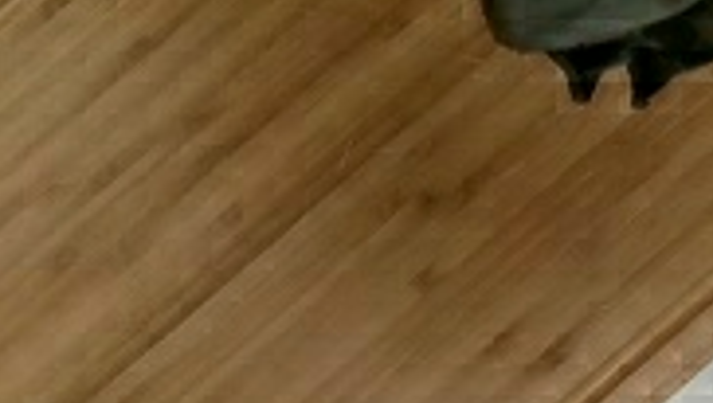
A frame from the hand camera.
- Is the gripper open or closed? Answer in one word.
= Open
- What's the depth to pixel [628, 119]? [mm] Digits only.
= 437
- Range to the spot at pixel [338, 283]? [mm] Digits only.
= 441
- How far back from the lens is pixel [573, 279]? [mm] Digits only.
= 428
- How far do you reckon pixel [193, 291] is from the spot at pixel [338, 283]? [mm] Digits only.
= 54
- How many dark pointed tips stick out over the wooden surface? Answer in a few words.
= Two dark tips
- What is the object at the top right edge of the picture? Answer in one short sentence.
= It is a dark gripper with two short, pointed tips.
